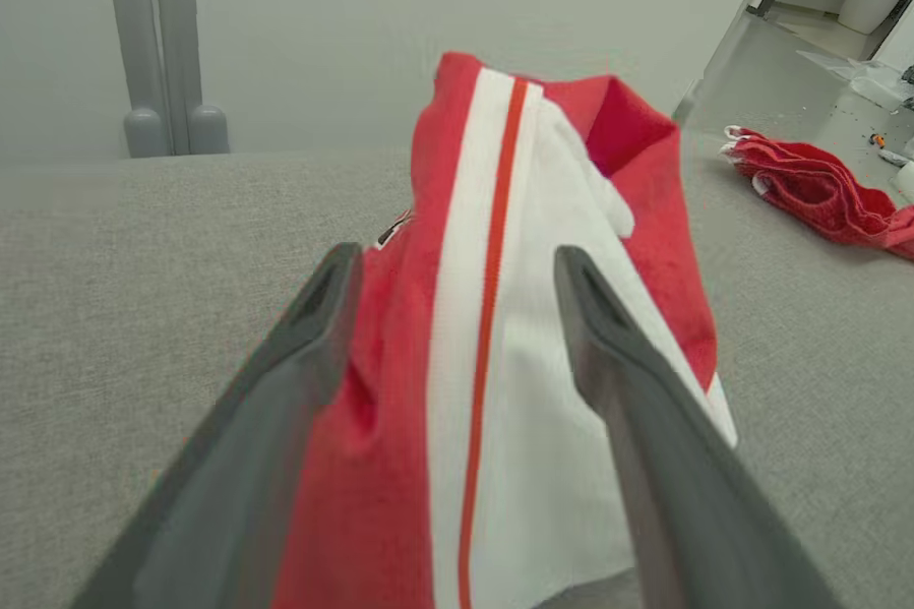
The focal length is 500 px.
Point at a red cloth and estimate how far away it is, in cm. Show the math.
Pixel: (802, 177)
Opposite edges: (815, 230), (850, 172)
Size in pixels = sqrt((850 - 815)**2 + (230 - 172)**2) = 68 px
True size ~ 5.1 cm
Distance = focal length * true size / size in pixels = 500 * 5.1 / 68 = 37.5 cm
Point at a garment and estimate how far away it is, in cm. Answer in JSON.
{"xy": [459, 518], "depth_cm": 10.7}
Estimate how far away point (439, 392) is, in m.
0.102
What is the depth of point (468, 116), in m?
0.123
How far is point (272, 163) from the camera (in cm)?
31.9
